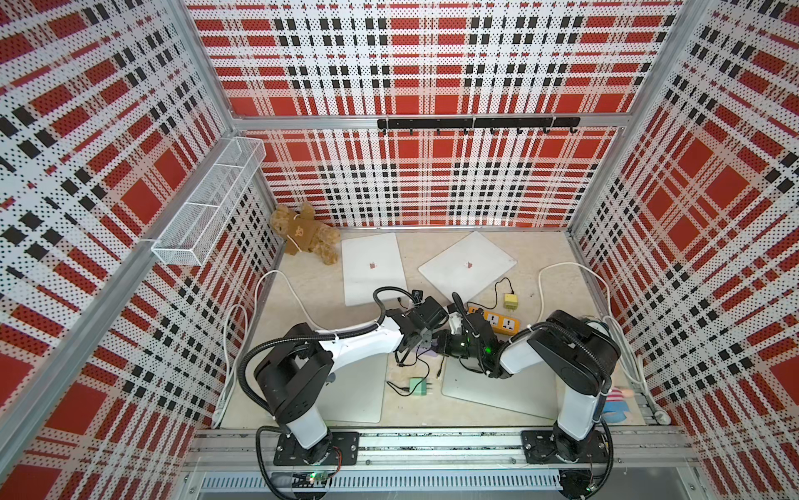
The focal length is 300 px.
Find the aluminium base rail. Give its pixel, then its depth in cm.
(393, 465), 73.9 cm
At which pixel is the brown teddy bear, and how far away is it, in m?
(301, 231), 1.115 m
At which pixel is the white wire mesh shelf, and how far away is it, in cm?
(187, 238), 69.5 cm
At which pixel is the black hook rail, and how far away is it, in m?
(465, 124), 0.900 m
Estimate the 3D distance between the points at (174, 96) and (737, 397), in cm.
141.7
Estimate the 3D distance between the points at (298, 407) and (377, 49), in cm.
82.7
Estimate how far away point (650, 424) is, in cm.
80.8
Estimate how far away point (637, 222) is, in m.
0.924
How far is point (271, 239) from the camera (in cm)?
119.1
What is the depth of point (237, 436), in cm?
78.3
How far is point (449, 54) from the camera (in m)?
0.790
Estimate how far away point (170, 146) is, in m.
0.705
